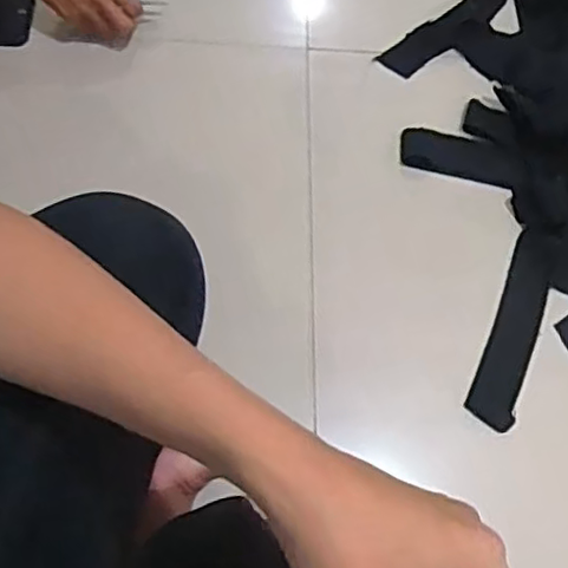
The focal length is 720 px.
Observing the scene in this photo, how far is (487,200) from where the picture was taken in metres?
0.80

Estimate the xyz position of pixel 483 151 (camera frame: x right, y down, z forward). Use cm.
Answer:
(22.3, -14.9, 81.7)

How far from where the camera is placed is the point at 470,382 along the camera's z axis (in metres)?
0.71

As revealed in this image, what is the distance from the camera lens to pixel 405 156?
80.0 cm

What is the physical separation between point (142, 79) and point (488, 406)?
48.7cm

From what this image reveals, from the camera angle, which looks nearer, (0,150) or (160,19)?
(0,150)

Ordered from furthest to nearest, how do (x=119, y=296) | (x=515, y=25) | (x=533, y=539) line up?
(x=515, y=25), (x=533, y=539), (x=119, y=296)

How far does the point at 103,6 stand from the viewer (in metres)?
0.74

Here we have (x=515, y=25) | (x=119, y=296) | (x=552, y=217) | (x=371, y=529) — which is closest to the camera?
(x=371, y=529)

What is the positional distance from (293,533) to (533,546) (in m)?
0.43

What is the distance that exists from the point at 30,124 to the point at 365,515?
57.6 cm

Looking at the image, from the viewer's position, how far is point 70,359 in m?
0.37

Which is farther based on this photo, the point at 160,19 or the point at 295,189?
the point at 160,19

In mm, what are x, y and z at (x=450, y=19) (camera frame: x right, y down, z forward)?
(197, -314, 852)

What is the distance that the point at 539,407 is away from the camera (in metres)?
0.72

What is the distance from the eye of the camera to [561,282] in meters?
0.77

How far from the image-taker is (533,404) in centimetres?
72.1

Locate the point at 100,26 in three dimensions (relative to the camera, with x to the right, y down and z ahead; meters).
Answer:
(-0.201, -0.283, 0.768)

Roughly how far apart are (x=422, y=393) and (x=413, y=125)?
0.985ft

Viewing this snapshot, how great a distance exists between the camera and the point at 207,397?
345 millimetres

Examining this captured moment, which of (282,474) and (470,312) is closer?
(282,474)

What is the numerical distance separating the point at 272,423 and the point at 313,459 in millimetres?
25

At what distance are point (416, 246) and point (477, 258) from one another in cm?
6.7
